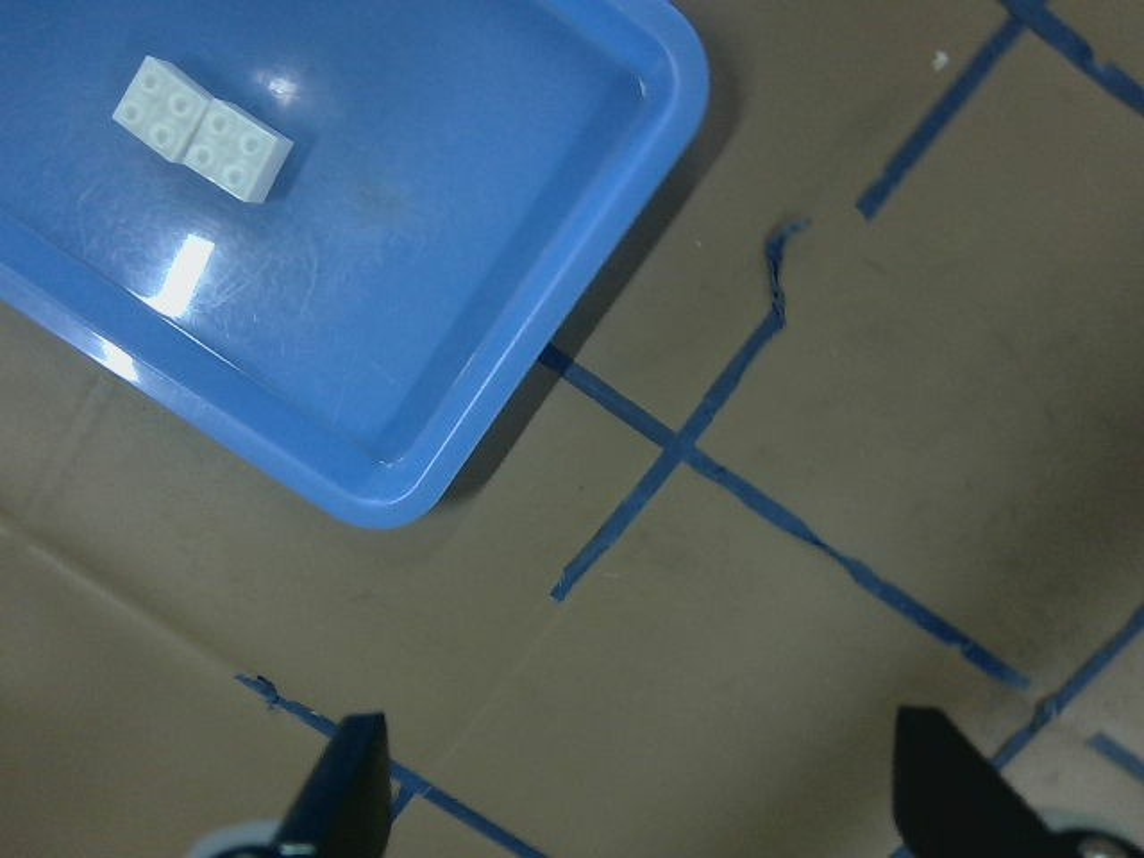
Scanning the photo from its left edge to its right, does the centre come before or after the blue tray at (x=347, y=326)?
after
If the camera pans left, will the block at (x=161, y=108) drift toward the middle of the frame?
yes
